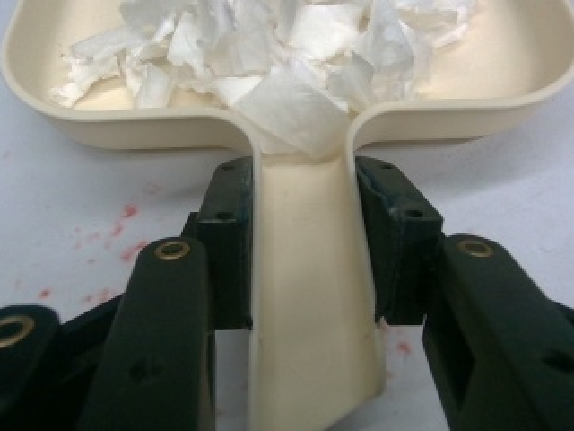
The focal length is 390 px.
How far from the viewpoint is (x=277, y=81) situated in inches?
3.98

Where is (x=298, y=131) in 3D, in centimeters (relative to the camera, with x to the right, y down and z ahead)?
(0.3, -2.2, 10.5)

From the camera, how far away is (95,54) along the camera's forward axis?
0.126 meters

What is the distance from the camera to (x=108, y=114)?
9.6 centimetres

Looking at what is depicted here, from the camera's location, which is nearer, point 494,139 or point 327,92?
point 327,92

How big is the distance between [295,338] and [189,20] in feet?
0.319

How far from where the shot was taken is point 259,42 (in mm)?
106

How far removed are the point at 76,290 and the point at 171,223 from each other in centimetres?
3.4

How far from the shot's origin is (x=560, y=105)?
0.135m

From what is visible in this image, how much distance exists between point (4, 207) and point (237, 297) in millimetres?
97

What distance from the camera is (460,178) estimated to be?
12.6 cm

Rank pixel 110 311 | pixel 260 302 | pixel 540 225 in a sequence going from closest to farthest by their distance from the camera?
pixel 110 311, pixel 260 302, pixel 540 225

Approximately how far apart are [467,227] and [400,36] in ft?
0.196

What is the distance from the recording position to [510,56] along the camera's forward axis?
12.6 cm

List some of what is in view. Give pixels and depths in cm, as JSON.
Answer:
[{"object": "dustpan", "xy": [485, 81], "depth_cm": 12.5}, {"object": "paper scraps", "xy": [280, 54], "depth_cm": 10.5}]

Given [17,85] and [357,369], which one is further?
[17,85]

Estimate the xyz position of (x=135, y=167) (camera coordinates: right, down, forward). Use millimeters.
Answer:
(-50, -16, 128)

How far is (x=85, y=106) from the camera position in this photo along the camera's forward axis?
0.122 meters
